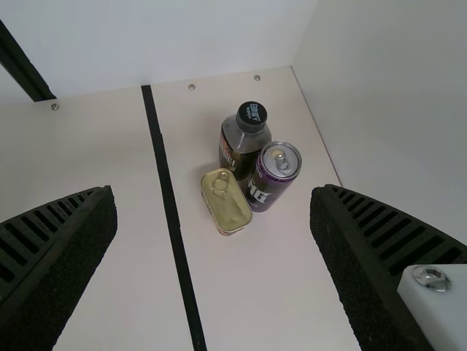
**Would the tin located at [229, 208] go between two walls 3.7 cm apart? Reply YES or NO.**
NO.

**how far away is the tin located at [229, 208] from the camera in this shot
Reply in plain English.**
Measured from the camera, the tin located at [229, 208] is 44.5 cm away.

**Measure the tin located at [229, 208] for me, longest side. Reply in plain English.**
Measured along its longest side, the tin located at [229, 208] is about 10.2 cm.

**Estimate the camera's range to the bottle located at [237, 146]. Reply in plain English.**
The bottle located at [237, 146] sits 40.3 cm from the camera.

